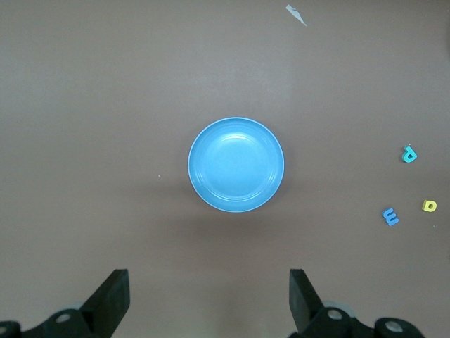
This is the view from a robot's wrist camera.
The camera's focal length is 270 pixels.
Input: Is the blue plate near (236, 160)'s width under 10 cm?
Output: nope
